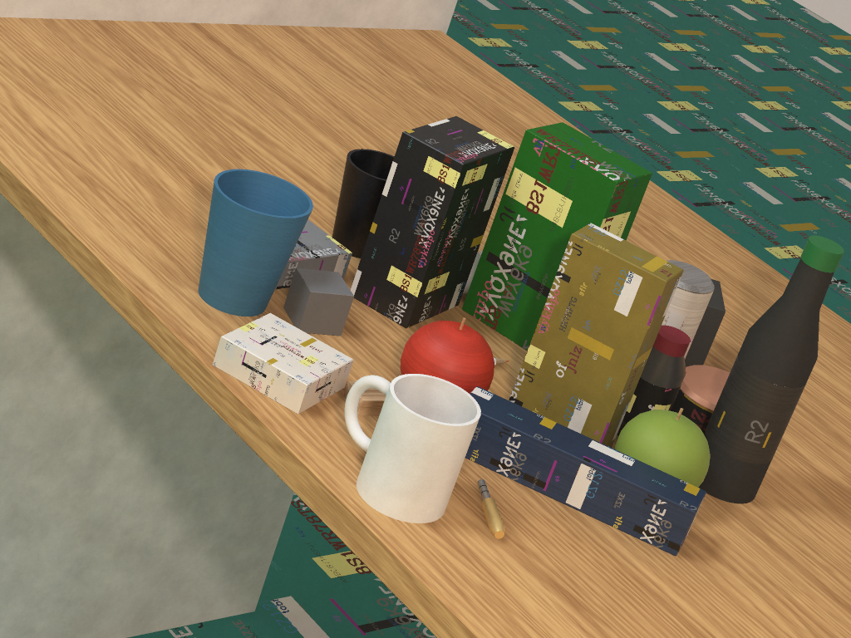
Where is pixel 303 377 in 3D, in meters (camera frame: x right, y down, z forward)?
(-0.095, 0.046, 1.615)

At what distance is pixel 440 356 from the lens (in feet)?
5.427

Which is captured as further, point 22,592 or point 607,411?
point 22,592

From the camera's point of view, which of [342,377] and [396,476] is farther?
[342,377]

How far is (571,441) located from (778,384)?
0.585ft

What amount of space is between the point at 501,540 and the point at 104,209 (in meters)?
0.519

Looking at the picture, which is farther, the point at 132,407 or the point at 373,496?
the point at 132,407

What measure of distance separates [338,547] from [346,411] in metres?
1.647

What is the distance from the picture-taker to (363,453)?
5.239 feet

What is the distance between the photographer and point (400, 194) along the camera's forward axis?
178.0 centimetres

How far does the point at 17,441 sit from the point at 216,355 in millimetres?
930

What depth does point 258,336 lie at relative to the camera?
1.653 meters

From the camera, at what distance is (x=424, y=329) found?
1678 millimetres

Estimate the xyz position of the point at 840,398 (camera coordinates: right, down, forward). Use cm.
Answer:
(39.5, 7.6, 196.5)

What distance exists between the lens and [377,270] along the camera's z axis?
1811mm

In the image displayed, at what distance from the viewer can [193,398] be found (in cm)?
265.3

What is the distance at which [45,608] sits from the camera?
2.693m

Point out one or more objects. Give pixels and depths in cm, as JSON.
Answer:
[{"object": "box", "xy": [595, 333], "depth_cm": 166.2}]
